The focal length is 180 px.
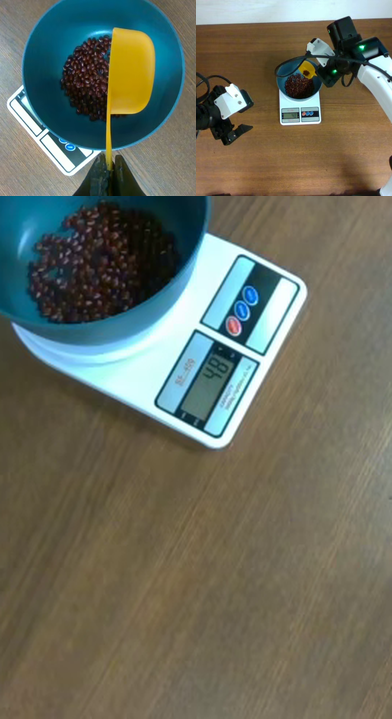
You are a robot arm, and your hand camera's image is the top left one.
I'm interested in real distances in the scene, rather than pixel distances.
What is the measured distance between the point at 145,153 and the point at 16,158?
20.8 cm

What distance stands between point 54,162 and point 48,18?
201 mm

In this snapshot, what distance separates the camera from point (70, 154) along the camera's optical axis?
10.67 inches

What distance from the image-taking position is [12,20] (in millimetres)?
306

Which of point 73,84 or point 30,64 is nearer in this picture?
point 30,64

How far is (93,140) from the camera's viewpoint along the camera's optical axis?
0.654 ft

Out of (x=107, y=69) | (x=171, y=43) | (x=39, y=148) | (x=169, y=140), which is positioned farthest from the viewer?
(x=39, y=148)

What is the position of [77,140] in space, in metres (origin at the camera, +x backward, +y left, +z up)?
(-0.191, 0.021, -0.045)

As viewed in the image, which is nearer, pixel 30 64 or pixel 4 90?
pixel 30 64

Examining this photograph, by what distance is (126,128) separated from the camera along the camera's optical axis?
218 millimetres

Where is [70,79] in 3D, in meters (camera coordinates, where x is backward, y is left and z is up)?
(-0.246, 0.036, 0.025)

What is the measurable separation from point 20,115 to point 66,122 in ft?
0.342

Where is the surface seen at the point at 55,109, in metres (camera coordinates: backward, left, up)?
(-0.220, 0.050, -0.014)

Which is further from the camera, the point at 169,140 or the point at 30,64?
the point at 169,140

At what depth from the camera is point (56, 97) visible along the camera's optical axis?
0.234 meters

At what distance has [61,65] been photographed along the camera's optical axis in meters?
0.245

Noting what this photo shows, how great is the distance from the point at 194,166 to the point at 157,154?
0.201 ft

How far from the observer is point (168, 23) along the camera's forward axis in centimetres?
17.5

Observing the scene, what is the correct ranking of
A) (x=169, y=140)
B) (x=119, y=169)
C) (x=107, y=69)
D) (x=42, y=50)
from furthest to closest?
(x=169, y=140) > (x=107, y=69) > (x=42, y=50) > (x=119, y=169)

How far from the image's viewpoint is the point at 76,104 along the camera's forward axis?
0.245 m

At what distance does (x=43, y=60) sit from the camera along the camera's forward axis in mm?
216

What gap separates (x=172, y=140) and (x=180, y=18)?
0.639 feet
